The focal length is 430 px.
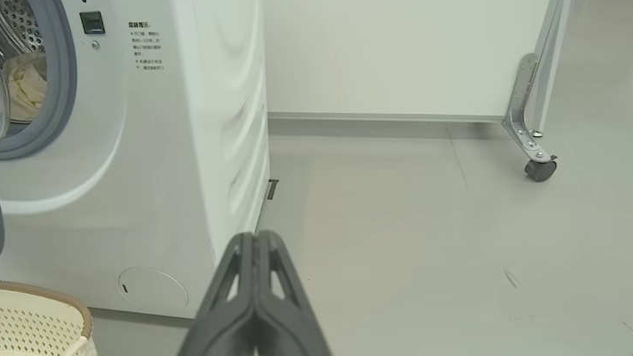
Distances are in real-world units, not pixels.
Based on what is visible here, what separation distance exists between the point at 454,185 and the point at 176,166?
2.392 ft

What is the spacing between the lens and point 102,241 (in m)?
0.561

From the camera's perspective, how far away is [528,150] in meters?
1.056

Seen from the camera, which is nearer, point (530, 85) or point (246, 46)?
point (246, 46)

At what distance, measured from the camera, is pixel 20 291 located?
541mm

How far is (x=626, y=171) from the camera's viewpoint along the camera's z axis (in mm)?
1097

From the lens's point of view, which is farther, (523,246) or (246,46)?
(523,246)

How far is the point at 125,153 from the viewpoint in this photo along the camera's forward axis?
0.474m

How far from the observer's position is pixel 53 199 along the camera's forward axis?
540 millimetres

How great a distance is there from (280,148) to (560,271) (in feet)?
2.215

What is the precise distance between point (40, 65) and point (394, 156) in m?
0.822

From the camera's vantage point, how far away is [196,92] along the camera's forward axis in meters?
0.448

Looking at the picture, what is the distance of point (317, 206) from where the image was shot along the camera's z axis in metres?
0.945

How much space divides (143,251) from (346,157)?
0.659 m

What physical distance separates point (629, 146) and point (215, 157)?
1.136 metres

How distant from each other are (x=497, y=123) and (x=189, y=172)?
1047mm

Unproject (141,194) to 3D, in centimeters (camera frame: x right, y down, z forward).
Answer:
(-21.6, 2.0, 50.7)

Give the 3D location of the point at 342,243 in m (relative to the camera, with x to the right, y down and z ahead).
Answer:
(0.050, 0.128, 0.850)

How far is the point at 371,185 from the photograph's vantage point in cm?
102.3

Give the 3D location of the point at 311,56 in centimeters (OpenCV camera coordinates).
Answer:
(-1.4, -30.3, 108.2)

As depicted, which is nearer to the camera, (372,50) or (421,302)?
(421,302)

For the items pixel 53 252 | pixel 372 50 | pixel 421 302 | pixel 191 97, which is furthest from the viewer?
pixel 372 50

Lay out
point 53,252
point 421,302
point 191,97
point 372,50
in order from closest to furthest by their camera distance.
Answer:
point 191,97 < point 53,252 < point 421,302 < point 372,50
